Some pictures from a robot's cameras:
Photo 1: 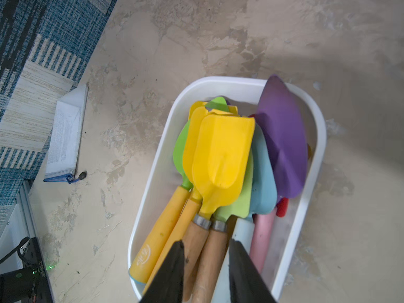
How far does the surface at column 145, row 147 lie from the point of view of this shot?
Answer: roughly 33.2 centimeters
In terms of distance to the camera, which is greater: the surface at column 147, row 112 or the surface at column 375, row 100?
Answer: the surface at column 147, row 112
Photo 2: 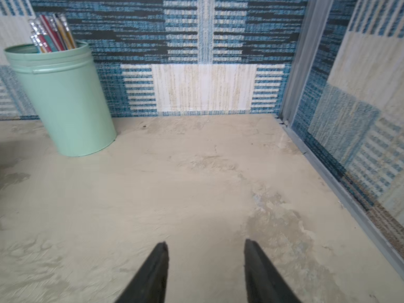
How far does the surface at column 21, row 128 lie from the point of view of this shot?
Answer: roughly 40.5 centimeters
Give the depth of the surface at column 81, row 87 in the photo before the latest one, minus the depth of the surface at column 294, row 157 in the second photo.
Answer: 14.4 centimeters
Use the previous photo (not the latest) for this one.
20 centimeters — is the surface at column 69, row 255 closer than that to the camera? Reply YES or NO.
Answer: NO
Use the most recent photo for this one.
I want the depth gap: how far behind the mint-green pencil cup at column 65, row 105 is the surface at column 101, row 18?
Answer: roughly 8.2 centimeters
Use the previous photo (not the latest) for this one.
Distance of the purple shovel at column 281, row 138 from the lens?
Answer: roughly 15.6 centimeters
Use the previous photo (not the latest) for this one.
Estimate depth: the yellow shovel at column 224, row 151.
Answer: roughly 17.9 centimeters
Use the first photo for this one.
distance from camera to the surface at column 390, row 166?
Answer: roughly 15.9 centimeters
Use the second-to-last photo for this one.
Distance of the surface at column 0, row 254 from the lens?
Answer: roughly 60.0 centimeters
